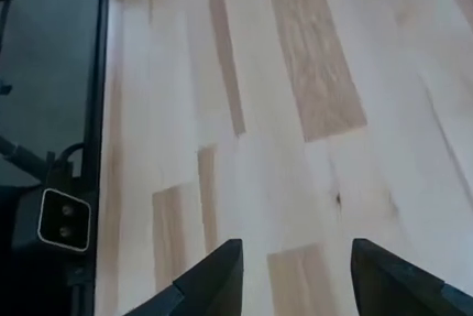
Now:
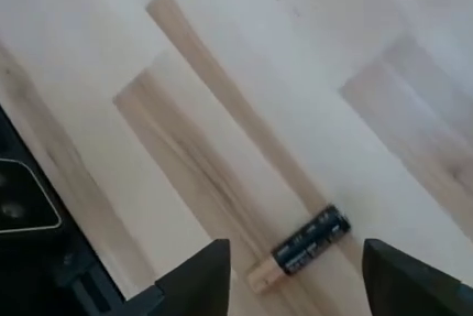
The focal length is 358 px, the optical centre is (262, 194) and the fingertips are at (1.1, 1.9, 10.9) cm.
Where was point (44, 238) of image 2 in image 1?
[72, 253]
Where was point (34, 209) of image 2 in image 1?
[75, 235]
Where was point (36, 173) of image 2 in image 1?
[93, 213]
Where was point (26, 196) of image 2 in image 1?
[76, 225]
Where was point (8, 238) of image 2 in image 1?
[51, 248]
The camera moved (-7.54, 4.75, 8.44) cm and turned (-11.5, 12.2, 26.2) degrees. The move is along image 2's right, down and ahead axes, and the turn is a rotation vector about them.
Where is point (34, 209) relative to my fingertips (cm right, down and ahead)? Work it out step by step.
Same point in image 1: (75, 235)
Lens distortion: small
With the camera's turn undone = (75, 235) rotated by (11.5, -12.2, -26.2) degrees = (1, 271)
Disparity in y = 271 - 209 = 62 px
Pixels from centre = 271 - 194 = 77 px
Depth = (focal length * move down - pixels from centre * move ahead) / disparity = (358 * 4.75 - 77 * 8.44) / 62 = (1700.5 - 649.88) / 62 = 1050.62 / 62 = 16.9 cm
Right of the camera = (x - centre x) * depth / focal length = (34 - 262) * 16.9 / 358 = -10.8 cm
Down from the camera = (y - centre y) * depth / focal length = (209 - 194) * 16.9 / 358 = 0.7 cm
Offset = (right, down, depth) - fingertips = (-10.8, 0.7, 16.9) - (1.1, 1.9, 10.9) = (-11.9, -1.2, 6.0) cm
Is that point where the fingertips would close? no
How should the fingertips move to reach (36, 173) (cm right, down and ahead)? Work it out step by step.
Same point in image 1: (93, 213)
Lens distortion: small
With the camera's turn undone = (93, 213) rotated by (11.5, -12.2, -26.2) degrees = (7, 241)
Disparity in y = 241 - 173 = 68 px
Pixels from centre = 241 - 194 = 47 px
Depth = (focal length * move down - pixels from centre * move ahead) / disparity = (358 * 4.75 - 47 * 8.44) / 68 = (1700.5 - 396.68) / 68 = 1303.82 / 68 = 19.2 cm
Right of the camera = (x - centre x) * depth / focal length = (36 - 262) * 19.2 / 358 = -12.1 cm
Down from the camera = (y - centre y) * depth / focal length = (173 - 194) * 19.2 / 358 = -1.1 cm
Offset = (right, down, depth) - fingertips = (-12.1, -1.1, 19.2) - (1.1, 1.9, 10.9) = (-13.2, -3.0, 8.3) cm
Is that point where the fingertips would close? no
